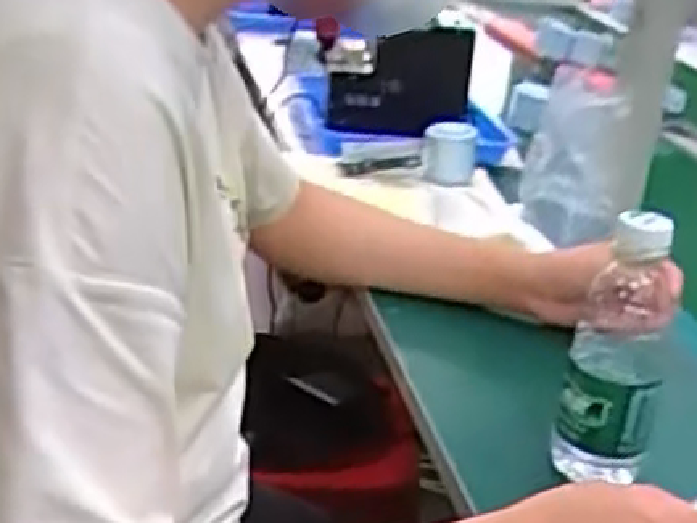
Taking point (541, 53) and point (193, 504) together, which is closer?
point (193, 504)

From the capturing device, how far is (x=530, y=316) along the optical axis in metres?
0.98

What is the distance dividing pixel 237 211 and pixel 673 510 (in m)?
0.37

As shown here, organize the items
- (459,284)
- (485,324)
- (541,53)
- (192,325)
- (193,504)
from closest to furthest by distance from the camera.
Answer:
(192,325) → (193,504) → (485,324) → (459,284) → (541,53)

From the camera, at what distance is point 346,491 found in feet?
3.93

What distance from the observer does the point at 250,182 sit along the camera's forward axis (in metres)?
0.89

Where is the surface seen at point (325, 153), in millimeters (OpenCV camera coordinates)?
(-29, -138, 1383)

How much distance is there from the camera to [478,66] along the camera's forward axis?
2860 mm

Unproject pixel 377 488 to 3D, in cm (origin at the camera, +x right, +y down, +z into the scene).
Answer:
(3.2, 25.3, 121.2)

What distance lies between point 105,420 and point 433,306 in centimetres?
49.6

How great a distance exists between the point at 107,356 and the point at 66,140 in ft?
0.34

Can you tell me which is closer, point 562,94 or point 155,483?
point 155,483

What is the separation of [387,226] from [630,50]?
296 mm

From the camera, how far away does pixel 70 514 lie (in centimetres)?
50.4

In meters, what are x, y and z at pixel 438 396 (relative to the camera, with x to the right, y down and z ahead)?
(0.083, 0.125, 1.002)

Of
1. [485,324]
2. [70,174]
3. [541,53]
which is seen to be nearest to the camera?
[70,174]

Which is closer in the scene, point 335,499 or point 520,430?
point 520,430

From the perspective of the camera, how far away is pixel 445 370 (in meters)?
0.99

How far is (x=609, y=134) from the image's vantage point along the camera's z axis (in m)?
1.12

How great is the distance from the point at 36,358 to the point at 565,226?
71.7 centimetres

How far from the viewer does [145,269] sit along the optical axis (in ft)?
1.70

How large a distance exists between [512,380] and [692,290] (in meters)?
0.83

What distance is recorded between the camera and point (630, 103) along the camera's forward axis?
108.0 centimetres
